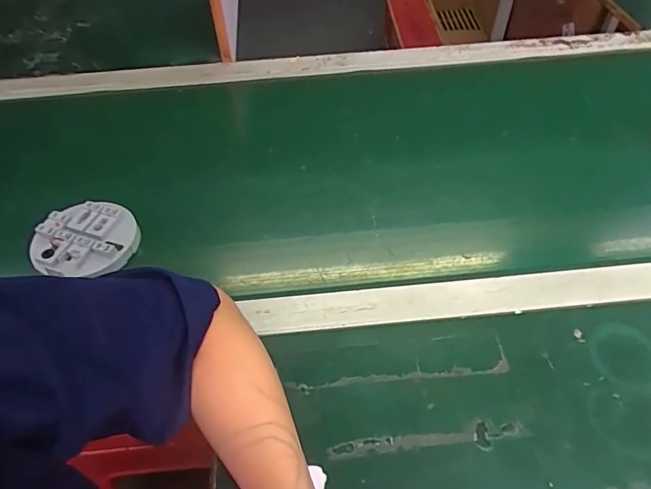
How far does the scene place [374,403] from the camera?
385 mm

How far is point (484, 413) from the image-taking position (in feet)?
1.238

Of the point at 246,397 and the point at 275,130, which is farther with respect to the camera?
the point at 275,130

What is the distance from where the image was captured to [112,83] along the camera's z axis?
717mm

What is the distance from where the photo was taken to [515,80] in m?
0.699

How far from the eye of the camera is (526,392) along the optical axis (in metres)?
0.388

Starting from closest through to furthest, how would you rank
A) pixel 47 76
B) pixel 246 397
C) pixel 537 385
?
pixel 246 397, pixel 537 385, pixel 47 76

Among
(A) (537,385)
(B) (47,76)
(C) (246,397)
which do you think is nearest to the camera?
(C) (246,397)

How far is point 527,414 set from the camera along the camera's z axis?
0.377 metres

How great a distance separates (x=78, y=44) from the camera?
79.7 centimetres

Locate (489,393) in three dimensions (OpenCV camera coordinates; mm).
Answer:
(131, 119, 387)

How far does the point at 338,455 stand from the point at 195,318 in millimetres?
147

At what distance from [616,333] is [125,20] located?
85.7 cm

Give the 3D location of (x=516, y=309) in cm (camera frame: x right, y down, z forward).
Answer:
(17.2, 5.9, 43.4)

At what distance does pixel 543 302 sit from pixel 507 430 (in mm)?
126

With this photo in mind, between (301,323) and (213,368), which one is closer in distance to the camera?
(213,368)

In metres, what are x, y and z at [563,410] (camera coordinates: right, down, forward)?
(0.186, 0.129, 0.377)

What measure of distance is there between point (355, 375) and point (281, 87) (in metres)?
0.474

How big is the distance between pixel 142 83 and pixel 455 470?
65.4 cm

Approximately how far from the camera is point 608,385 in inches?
15.33

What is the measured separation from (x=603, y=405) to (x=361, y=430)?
19.2cm

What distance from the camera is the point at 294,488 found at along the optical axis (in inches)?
11.83

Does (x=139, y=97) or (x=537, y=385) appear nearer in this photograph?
(x=537, y=385)
